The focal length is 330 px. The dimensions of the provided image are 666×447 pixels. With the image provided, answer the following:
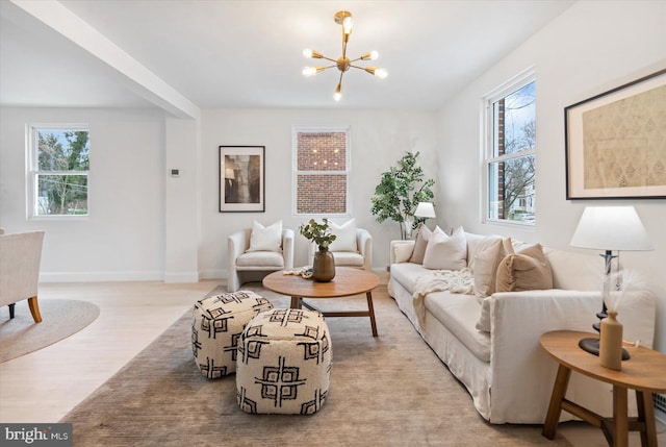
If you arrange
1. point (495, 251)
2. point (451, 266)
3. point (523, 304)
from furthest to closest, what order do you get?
point (451, 266) > point (495, 251) > point (523, 304)

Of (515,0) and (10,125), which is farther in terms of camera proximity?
(10,125)

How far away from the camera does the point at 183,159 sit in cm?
498

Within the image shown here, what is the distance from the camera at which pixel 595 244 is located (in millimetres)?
1608

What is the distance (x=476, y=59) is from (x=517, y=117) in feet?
2.41

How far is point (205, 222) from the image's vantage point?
5230 mm

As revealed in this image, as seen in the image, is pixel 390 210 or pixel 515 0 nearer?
pixel 515 0

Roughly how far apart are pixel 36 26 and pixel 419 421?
359 cm

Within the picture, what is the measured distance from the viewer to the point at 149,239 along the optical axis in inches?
204

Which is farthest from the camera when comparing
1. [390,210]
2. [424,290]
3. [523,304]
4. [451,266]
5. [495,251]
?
[390,210]

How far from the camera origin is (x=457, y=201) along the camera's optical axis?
4.62 m

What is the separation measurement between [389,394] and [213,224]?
4050 millimetres

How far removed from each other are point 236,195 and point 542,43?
424cm

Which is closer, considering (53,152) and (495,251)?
(495,251)

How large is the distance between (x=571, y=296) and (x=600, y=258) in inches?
21.0

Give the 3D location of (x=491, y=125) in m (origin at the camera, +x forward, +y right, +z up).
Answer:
(3.84, 1.85, 1.14)

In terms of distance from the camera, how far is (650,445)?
145 cm

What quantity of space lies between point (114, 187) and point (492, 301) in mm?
5506

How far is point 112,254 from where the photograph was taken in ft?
16.9

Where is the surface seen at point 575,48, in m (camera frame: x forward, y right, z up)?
(2.43, 1.79, 1.29)

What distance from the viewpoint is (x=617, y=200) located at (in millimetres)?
2109

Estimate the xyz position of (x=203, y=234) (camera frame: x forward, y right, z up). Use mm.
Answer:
(5234, -2058, -182)

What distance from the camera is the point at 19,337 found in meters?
2.89
